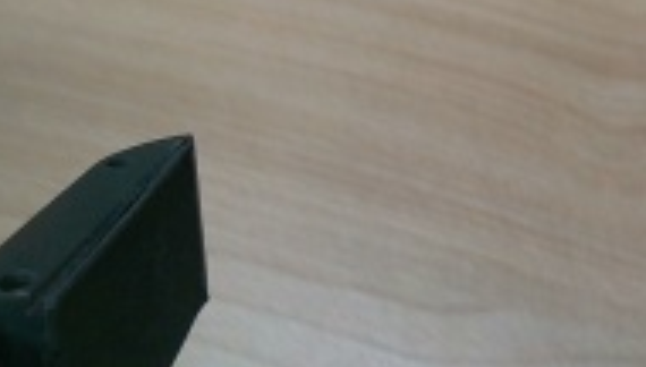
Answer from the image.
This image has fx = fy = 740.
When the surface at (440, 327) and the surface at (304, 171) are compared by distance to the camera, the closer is the surface at (440, 327).
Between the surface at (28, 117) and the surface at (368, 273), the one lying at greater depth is the surface at (28, 117).
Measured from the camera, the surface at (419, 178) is 16.2 cm away.
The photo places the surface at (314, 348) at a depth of 14.8 cm.
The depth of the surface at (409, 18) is 18.6 cm.
